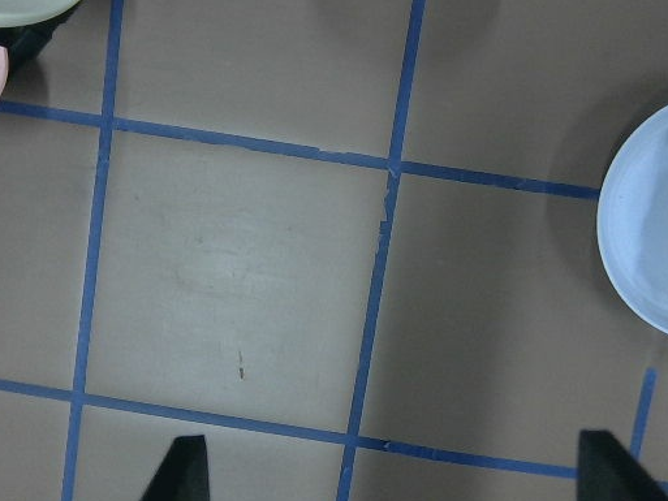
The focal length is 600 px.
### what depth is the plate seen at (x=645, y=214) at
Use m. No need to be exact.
0.49

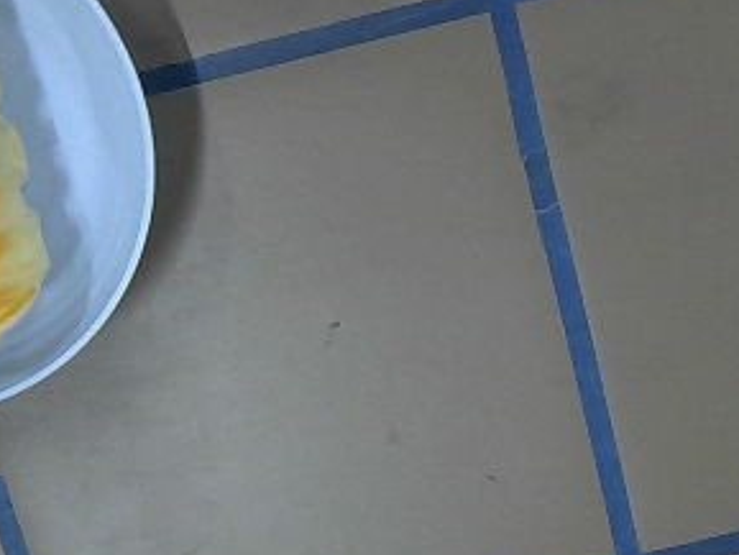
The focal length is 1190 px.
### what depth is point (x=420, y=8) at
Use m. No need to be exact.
0.46

